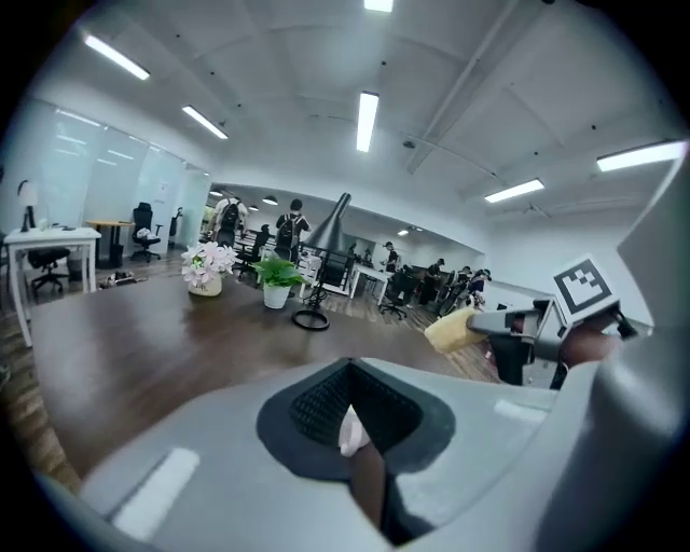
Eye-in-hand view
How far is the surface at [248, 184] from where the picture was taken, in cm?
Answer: 334.7 cm.
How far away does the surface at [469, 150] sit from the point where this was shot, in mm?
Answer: 1912 mm.
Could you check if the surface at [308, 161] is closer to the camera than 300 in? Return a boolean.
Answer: True
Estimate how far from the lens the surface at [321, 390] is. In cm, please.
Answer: 7.2 cm.
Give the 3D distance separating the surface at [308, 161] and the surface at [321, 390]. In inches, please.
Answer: 166.2 in.
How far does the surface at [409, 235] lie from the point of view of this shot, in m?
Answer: 4.354 m.
